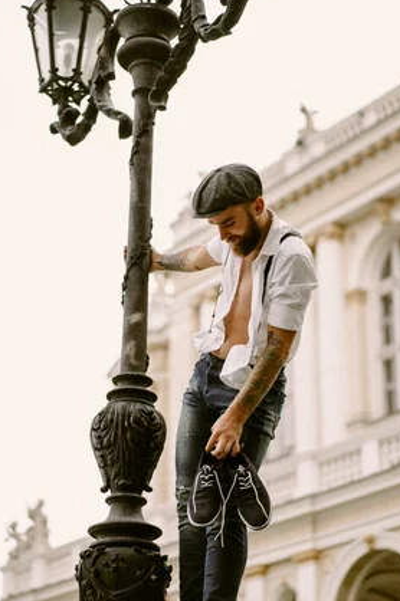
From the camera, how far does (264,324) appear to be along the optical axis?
4.21 meters

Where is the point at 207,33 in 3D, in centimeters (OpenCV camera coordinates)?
(3, -117, 554)

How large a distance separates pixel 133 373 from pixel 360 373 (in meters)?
22.1

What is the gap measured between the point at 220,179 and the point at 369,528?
707 inches

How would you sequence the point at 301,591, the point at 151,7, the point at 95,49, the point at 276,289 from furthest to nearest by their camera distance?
the point at 301,591 → the point at 95,49 → the point at 151,7 → the point at 276,289

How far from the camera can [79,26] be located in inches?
269

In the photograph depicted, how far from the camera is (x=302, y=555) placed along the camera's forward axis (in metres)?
22.5

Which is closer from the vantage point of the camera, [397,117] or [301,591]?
[301,591]

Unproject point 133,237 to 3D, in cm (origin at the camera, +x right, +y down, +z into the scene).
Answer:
(-28, -26, 529)

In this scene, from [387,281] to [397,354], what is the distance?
1.72m

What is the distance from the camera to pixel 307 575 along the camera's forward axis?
22.4 meters

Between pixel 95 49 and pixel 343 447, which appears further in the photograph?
pixel 343 447

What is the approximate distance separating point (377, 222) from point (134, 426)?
23.0 m

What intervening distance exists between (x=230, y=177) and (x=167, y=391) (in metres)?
28.4

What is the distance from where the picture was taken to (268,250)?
14.0ft

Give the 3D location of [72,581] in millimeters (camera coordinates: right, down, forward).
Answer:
(-2949, 6517, 29362)

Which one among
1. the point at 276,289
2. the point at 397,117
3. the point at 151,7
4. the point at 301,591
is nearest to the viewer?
the point at 276,289

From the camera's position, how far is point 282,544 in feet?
75.8

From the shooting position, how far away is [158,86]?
5674mm

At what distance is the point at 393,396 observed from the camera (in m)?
26.4

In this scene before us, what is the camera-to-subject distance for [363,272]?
27.5 m

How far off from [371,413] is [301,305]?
22.5 meters
